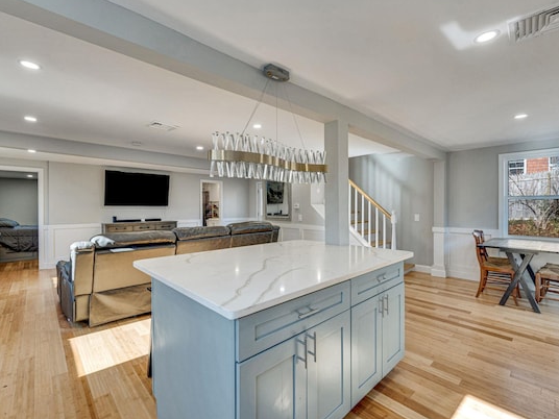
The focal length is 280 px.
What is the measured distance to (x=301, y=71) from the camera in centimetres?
216

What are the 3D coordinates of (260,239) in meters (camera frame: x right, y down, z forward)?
(-0.29, 0.46, 4.28)

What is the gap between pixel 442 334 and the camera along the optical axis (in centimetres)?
284

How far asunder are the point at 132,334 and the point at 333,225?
2.31 meters

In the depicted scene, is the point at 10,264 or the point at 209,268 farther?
the point at 10,264

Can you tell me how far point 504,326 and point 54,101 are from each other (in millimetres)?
5319

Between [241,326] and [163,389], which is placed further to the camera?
[163,389]

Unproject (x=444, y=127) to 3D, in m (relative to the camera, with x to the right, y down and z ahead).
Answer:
(2.19, -1.08, 3.67)

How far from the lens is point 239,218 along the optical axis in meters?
8.26

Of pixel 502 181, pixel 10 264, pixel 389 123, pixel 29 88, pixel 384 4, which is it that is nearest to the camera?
pixel 384 4

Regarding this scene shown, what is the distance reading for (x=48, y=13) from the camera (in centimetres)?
125

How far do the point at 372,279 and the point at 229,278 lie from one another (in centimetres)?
99

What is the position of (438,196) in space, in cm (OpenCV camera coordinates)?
(290, -24, 505)

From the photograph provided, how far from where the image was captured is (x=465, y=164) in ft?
16.1

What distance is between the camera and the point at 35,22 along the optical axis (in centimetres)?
133

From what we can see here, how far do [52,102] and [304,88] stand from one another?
8.56ft

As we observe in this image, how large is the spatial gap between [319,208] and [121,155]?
3939mm

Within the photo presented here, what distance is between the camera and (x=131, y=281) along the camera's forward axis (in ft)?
10.3

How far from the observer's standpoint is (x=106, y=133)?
4.19m

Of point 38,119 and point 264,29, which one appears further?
point 38,119

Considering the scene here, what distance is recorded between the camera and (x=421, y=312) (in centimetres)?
341

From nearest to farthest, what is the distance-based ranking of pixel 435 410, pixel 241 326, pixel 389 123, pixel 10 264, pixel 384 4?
pixel 241 326 < pixel 384 4 < pixel 435 410 < pixel 389 123 < pixel 10 264

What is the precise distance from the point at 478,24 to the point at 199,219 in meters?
6.92
